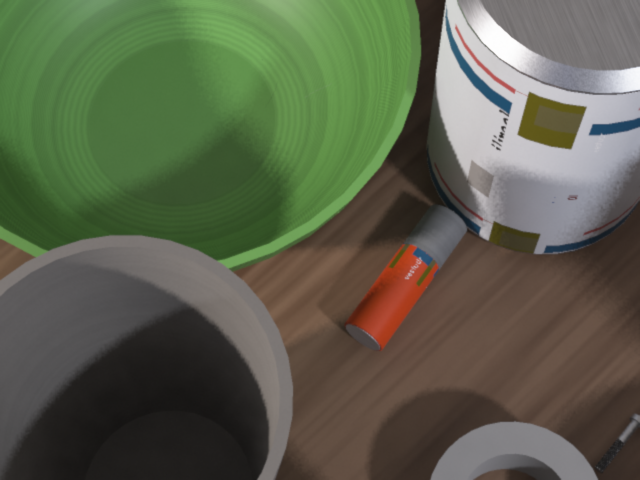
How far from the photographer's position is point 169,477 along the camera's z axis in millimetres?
371

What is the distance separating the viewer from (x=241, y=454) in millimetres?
373

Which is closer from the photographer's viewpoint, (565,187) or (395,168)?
(565,187)

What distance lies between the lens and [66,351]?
1.071 feet

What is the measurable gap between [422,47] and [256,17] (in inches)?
2.35

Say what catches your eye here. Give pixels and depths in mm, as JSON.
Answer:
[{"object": "bolt", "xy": [619, 443], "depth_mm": 373}]

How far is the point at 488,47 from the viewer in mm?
311

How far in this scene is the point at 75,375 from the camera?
338 millimetres

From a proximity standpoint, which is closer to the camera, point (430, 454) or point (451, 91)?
point (451, 91)

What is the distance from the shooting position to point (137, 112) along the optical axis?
0.42m

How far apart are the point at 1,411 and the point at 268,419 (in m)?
0.07

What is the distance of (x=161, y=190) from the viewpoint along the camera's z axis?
1.344 feet

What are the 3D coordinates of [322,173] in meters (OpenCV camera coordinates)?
(0.001, -0.021, 0.397)

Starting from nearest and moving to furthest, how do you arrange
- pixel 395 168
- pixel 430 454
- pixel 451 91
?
pixel 451 91, pixel 430 454, pixel 395 168

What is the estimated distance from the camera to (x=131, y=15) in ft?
1.42

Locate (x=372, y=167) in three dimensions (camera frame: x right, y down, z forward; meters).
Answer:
(0.015, -0.021, 0.357)

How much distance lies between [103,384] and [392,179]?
12.4cm

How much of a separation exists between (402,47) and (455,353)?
0.320 ft
